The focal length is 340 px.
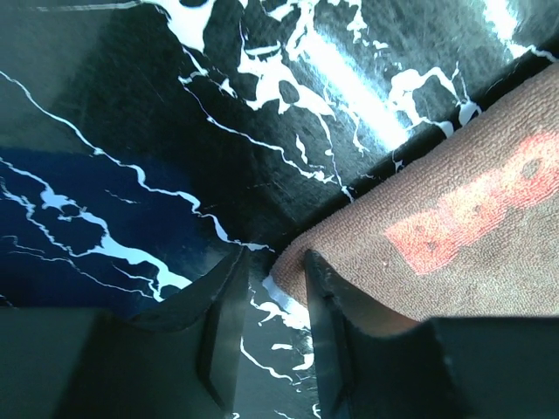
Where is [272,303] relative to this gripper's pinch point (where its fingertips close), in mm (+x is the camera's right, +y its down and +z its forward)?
(-2, 27, 25)

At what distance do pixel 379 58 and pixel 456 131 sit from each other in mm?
46

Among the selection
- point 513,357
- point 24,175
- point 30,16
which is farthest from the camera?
point 24,175

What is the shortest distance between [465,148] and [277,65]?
8.1 cm

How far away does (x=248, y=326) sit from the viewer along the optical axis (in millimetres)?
179

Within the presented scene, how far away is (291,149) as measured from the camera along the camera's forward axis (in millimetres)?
137

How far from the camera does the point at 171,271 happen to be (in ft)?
0.52

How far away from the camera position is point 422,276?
16.4cm

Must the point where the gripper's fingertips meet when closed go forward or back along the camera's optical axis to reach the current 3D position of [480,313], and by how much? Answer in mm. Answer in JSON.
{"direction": "forward", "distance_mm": 32}

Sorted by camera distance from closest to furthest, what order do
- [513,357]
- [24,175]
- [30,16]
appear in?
[513,357] → [30,16] → [24,175]

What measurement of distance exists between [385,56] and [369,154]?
37mm

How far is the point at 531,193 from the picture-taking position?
0.476ft

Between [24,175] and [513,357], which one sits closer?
[513,357]

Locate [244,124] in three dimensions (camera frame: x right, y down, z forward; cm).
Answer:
(-1.4, -3.4, 13.0)

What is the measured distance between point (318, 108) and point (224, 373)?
97mm

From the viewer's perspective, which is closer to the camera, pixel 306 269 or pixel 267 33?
pixel 267 33

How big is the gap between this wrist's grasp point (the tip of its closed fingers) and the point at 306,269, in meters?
0.01

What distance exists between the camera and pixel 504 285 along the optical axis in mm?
171

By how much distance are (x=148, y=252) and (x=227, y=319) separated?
0.224ft

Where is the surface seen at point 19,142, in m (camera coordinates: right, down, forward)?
(-0.096, -0.026, 0.124)

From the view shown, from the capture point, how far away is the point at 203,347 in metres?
0.07

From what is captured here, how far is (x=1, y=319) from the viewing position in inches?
1.34

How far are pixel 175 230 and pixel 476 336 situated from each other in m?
0.13

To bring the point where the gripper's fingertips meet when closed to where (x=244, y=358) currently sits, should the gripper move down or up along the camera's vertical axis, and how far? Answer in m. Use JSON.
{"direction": "down", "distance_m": 0.062}

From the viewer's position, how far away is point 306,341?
189mm

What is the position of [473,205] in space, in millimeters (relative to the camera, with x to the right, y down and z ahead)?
(83, -3, 145)

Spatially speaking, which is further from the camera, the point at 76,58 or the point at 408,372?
the point at 76,58
